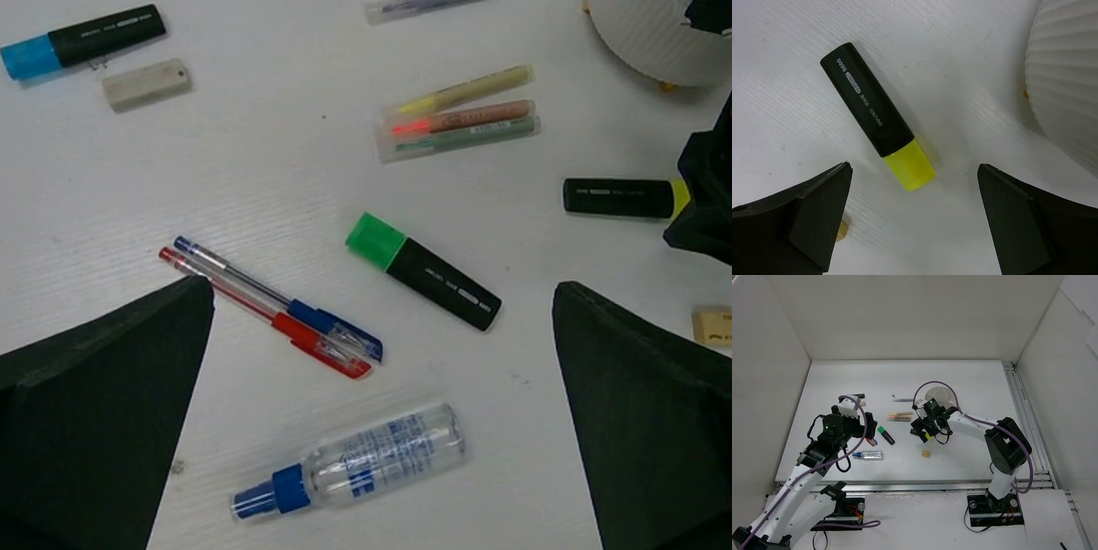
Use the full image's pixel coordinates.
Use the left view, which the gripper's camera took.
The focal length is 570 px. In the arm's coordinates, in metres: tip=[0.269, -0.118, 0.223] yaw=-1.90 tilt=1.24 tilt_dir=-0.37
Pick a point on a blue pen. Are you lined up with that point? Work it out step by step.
Blue pen: at (322, 322)
Spot straight below the gripper: (353, 373)
Offset right in the picture ≈ -0.020 m
Offset up in the picture ≈ 0.029 m
Picture right, in the arm's axes = (cos(yaw), sin(yaw)) = (cos(-1.90), sin(-1.90)) = (-0.323, -0.946)
Picture up, in the arm's axes = (-sin(yaw), cos(yaw)) = (0.946, -0.323)
Move = offset right · picture right + offset up · picture up = -0.020 · (-0.323, -0.946) + 0.029 · (0.946, -0.323) = (0.034, 0.010) m
Target = tip + move = (0.269, -0.118) + (0.034, 0.010) = (0.303, -0.108) m
Length of the move = √(0.034² + 0.010²) = 0.035 m
Lined up (within 0.02 m)? 0.035 ≥ 0.02, so no
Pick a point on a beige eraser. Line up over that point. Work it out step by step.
Beige eraser: at (146, 86)
Spot straight below the gripper: (353, 373)
Offset right in the picture ≈ -0.145 m
Offset up in the picture ≈ 0.184 m
Picture right, in the arm's axes = (cos(yaw), sin(yaw)) = (cos(-1.90), sin(-1.90)) = (-0.323, -0.946)
Picture up, in the arm's axes = (-sin(yaw), cos(yaw)) = (0.946, -0.323)
Move = offset right · picture right + offset up · picture up = -0.145 · (-0.323, -0.946) + 0.184 · (0.946, -0.323) = (0.221, 0.078) m
Target = tip + move = (0.269, -0.118) + (0.221, 0.078) = (0.490, -0.040) m
Length of the move = √(0.221² + 0.078²) = 0.234 m
Lined up before moving (within 0.02 m)? 0.234 ≥ 0.02, so no
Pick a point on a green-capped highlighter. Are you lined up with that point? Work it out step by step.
Green-capped highlighter: at (423, 274)
Spot straight below the gripper: (353, 373)
Offset right in the picture ≈ 0.041 m
Offset up in the picture ≈ 0.059 m
Picture right, in the arm's axes = (cos(yaw), sin(yaw)) = (cos(-1.90), sin(-1.90)) = (-0.323, -0.946)
Picture up, in the arm's axes = (-sin(yaw), cos(yaw)) = (0.946, -0.323)
Move = offset right · picture right + offset up · picture up = 0.041 · (-0.323, -0.946) + 0.059 · (0.946, -0.323) = (0.043, -0.058) m
Target = tip + move = (0.269, -0.118) + (0.043, -0.058) = (0.312, -0.176) m
Length of the move = √(0.043² + (-0.058)²) = 0.072 m
Lined up (within 0.02 m)? 0.072 ≥ 0.02, so no
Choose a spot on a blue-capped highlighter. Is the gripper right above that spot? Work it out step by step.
Blue-capped highlighter: at (85, 41)
Spot straight below the gripper: (353, 373)
Offset right in the picture ≈ -0.189 m
Offset up in the picture ≈ 0.214 m
Picture right, in the arm's axes = (cos(yaw), sin(yaw)) = (cos(-1.90), sin(-1.90)) = (-0.323, -0.946)
Picture up, in the arm's axes = (-sin(yaw), cos(yaw)) = (0.946, -0.323)
Move = offset right · picture right + offset up · picture up = -0.189 · (-0.323, -0.946) + 0.214 · (0.946, -0.323) = (0.263, 0.110) m
Target = tip + move = (0.269, -0.118) + (0.263, 0.110) = (0.532, -0.008) m
Length of the move = √(0.263² + 0.110²) = 0.285 m
Lined up (within 0.02 m)? 0.285 ≥ 0.02, so no
